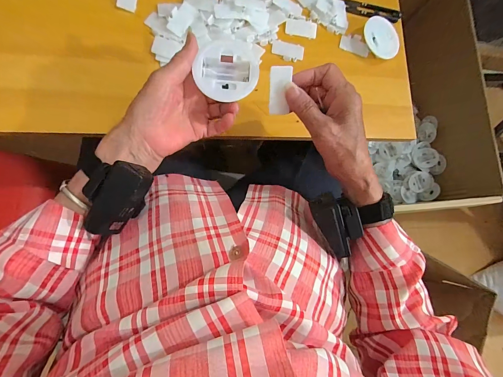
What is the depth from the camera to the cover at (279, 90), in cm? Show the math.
Edges: (281, 65), (279, 115)
Actual span parallel to the image plane ≈ 5.1 cm
Span in the image = √((281 - 279)² + (115 - 65)²) = 50 px
Focal length ≈ 260 px
Distance = focal length · actual span / span in the image = 260 · 5.1 / 50 = 26.5 cm
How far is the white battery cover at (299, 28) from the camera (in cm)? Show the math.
Edges: (285, 25), (316, 30)
Actual span parallel to the image plane ≈ 4.8 cm
Span in the image = √((316 - 285)² + (30 - 25)²) = 31 px
Distance = focal length · actual span / span in the image = 260 · 4.8 / 31 = 40.3 cm
